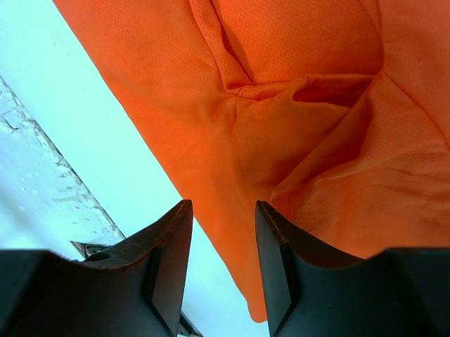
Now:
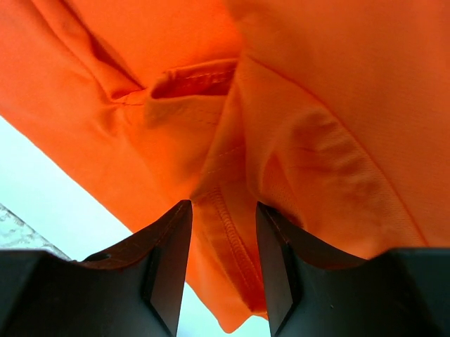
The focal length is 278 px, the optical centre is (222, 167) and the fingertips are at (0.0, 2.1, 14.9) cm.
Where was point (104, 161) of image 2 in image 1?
[190, 142]
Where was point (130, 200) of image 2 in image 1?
[202, 183]
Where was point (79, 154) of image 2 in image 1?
[169, 131]
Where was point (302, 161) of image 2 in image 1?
[393, 181]
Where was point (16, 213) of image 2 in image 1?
[78, 172]
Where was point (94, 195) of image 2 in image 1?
[168, 172]
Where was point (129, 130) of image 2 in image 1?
[230, 120]
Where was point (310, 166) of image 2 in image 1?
[398, 187]
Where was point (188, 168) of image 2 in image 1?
[277, 165]
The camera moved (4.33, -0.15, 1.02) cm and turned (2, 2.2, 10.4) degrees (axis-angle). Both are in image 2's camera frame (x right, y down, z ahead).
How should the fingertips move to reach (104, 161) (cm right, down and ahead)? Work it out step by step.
Match in image 1: (190, 142)
Lens distortion: small
Without the rotation = (190, 142) rotated by (-2, -2.2, -10.4) degrees = (176, 159)
Shift in x = 176 - 104 = 72 px
Pixels from centre = 176 - 222 = -46 px
Depth = (focal length × move right - pixels from centre × move ahead) / shift = (278 × 4.33 - (-46) × 1.02) / 72 = (1203.74 - (-46.92)) / 72 = 1250.66 / 72 = 17.4 cm
Right of the camera = (x - centre x) × depth / focal length = (104 - 222) × 17.4 / 278 = -7.4 cm
Down from the camera = (y - centre y) × depth / focal length = (161 - 167) × 17.4 / 278 = -0.4 cm
Offset = (right, down, depth) - fingertips = (-7.4, -0.4, 17.4) - (0.0, 2.1, 14.9) = (-7.4, -2.5, 2.5) cm
Would closing now pinch that exact spot? no
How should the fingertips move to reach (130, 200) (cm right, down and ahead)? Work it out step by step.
Match in image 1: (202, 183)
Lens distortion: small
Without the rotation = (202, 183) rotated by (-2, -2.2, -10.4) degrees = (195, 197)
Shift in x = 195 - 130 = 65 px
Pixels from centre = 195 - 222 = -27 px
Depth = (focal length × move right - pixels from centre × move ahead) / shift = (278 × 4.33 - (-27) × 1.02) / 65 = (1203.74 - (-27.54)) / 65 = 1231.28 / 65 = 18.9 cm
Right of the camera = (x - centre x) × depth / focal length = (130 - 222) × 18.9 / 278 = -6.3 cm
Down from the camera = (y - centre y) × depth / focal length = (200 - 167) × 18.9 / 278 = 2.2 cm
Offset = (right, down, depth) - fingertips = (-6.3, 2.2, 18.9) - (0.0, 2.1, 14.9) = (-6.3, 0.1, 4.0) cm
Would closing now pinch that exact spot? no
